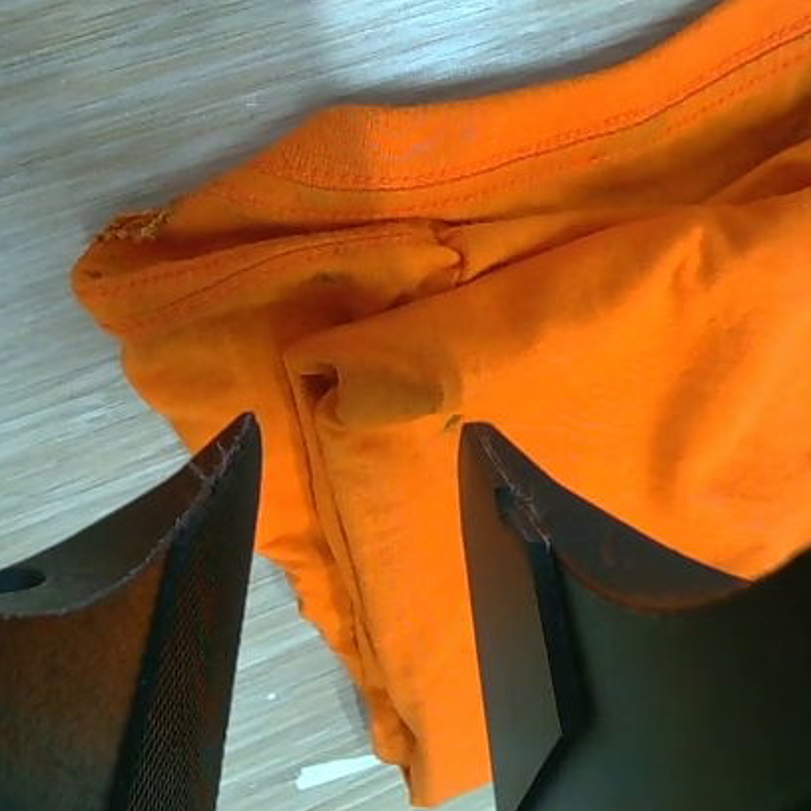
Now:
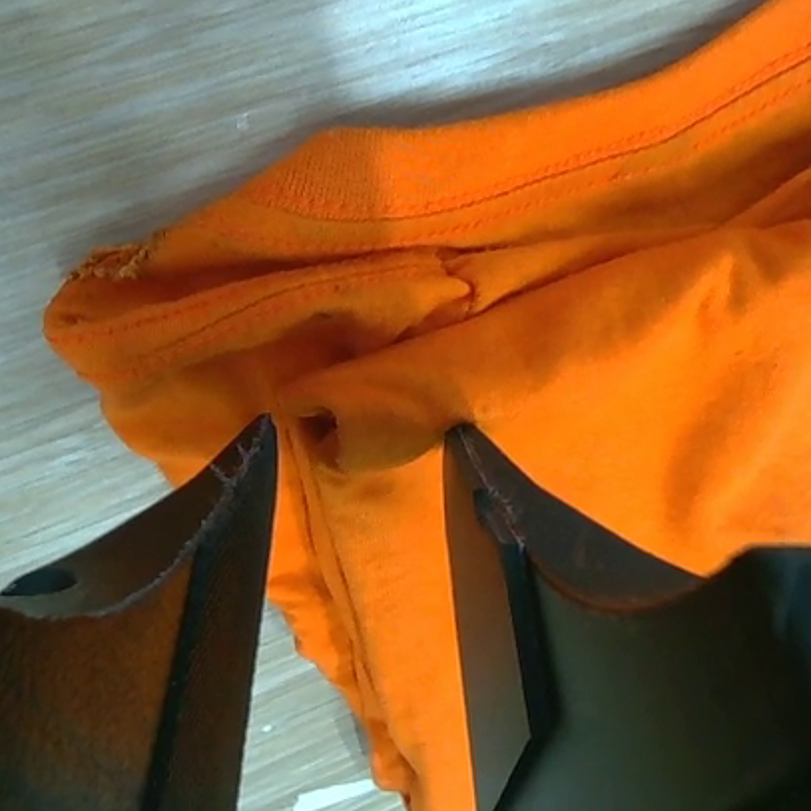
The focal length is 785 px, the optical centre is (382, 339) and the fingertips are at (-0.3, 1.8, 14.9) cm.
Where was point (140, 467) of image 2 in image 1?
[155, 426]
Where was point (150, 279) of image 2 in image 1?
[167, 242]
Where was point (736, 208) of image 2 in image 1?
[710, 190]
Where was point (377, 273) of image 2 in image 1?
[374, 240]
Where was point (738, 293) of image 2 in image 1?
[708, 263]
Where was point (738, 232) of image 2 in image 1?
[709, 208]
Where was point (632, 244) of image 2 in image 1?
[611, 219]
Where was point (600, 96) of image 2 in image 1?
[577, 81]
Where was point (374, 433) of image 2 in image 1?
[372, 389]
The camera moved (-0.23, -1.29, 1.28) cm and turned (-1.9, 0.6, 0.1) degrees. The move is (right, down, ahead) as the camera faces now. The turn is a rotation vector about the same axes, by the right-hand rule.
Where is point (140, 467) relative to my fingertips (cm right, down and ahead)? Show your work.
Same point in image 1: (155, 426)
Lens distortion: small
Without the rotation = (155, 426) rotated by (1.9, -0.6, -0.1) degrees = (147, 400)
Parallax in y = 400 − 467 = -67 px
Pixels from centre = 400 − 339 = 61 px
Depth = (focal length × move down − pixels from centre × move ahead) ÷ parallax = (785 × (-1.29) − 61 × 1.28) ÷ (-67) = (-1012.65 − 78.08) ÷ (-67) = -1090.73 ÷ (-67) = 16.3 cm
Right of the camera = (x − centre x) × depth ÷ focal length = (140 − 382) × 16.3 ÷ 785 = -5.0 cm
Down from the camera = (y − centre y) × depth ÷ focal length = (467 − 339) × 16.3 ÷ 785 = 2.7 cm
Offset = (right, down, depth) − fingertips = (-5.0, 2.7, 16.3) − (-0.3, 1.8, 14.9) = (-4.7, 0.9, 1.4) cm
Between the fingers? maybe
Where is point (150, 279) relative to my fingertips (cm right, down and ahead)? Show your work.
Same point in image 1: (167, 242)
Lens distortion: small
Without the rotation = (167, 242) rotated by (1.9, -0.6, -0.1) degrees = (157, 216)
Parallax in y = 216 − 279 = -63 px
Pixels from centre = 216 − 339 = -123 px
Depth = (focal length × move down − pixels from centre × move ahead) ÷ parallax = (785 × (-1.29) − (-123) × 1.28) ÷ (-63) = (-1012.65 − (-157.44)) ÷ (-63) = -855.21 ÷ (-63) = 13.6 cm
Right of the camera = (x − centre x) × depth ÷ focal length = (150 − 382) × 13.6 ÷ 785 = -4.0 cm
Down from the camera = (y − centre y) × depth ÷ focal length = (279 − 339) × 13.6 ÷ 785 = -1.0 cm
Offset = (right, down, depth) − fingertips = (-4.0, -1.0, 13.6) − (-0.3, 1.8, 14.9) = (-3.7, -2.8, -1.3) cm
Between the fingers? no
